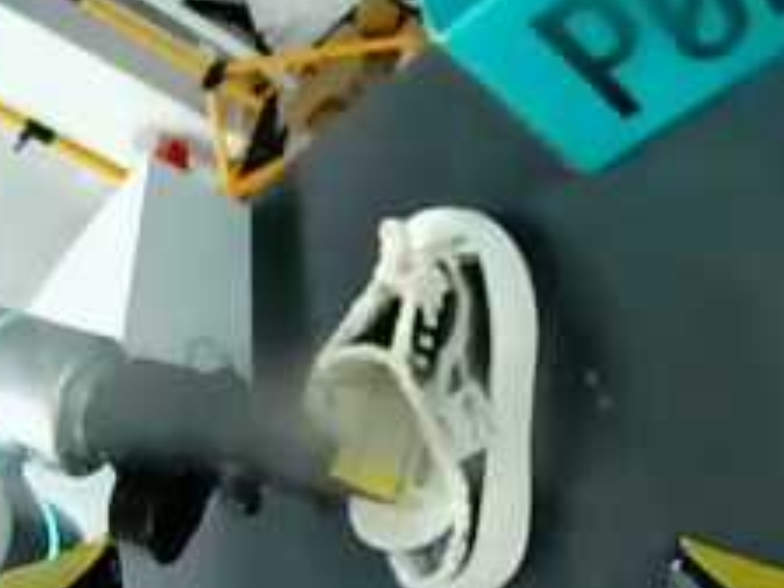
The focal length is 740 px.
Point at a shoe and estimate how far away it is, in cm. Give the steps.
Pixel: (421, 379)
Edge pixels: (305, 398), (529, 407)
Apparent span = sqrt((529 - 305)^2 + (407 - 398)^2) = 224 px
Actual span: about 13.3 cm
Distance = focal length * actual span / apparent span = 740 * 13.3 / 224 = 43.9 cm
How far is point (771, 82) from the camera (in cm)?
39.8
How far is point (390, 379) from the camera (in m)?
0.433
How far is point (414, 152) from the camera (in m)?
0.644
